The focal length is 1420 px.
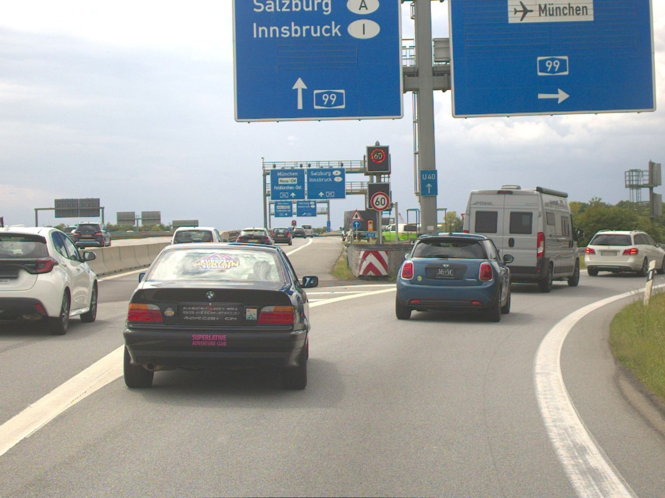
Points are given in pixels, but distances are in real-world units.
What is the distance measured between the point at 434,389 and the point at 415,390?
183mm

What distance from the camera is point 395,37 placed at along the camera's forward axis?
48644 millimetres

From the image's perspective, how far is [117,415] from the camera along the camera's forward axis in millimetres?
11339

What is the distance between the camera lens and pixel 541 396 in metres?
13.0

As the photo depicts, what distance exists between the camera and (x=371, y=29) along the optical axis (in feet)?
159

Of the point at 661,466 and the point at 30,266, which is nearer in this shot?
the point at 661,466

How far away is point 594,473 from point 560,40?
41.3 metres

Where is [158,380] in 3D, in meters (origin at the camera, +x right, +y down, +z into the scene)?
(-1.51, 1.14, 12.33)

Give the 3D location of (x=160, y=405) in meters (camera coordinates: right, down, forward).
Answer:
(-1.46, 1.32, 12.09)

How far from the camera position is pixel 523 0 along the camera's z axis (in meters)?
48.7

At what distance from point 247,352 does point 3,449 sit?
9.44 feet

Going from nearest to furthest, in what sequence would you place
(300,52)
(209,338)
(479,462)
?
(479,462) < (209,338) < (300,52)

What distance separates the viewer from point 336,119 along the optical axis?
48741mm

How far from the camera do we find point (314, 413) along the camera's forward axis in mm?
11573

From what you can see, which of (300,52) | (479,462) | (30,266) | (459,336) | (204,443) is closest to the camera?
(479,462)

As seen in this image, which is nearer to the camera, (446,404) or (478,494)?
(478,494)

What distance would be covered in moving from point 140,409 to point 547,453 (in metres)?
3.69

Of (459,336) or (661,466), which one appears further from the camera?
(459,336)

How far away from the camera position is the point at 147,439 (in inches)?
396

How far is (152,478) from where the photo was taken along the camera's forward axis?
8532 mm

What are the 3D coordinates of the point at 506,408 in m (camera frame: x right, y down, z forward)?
(1.45, 1.32, 11.88)

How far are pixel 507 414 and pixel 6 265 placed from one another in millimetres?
8579

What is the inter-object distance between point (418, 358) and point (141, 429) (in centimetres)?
646
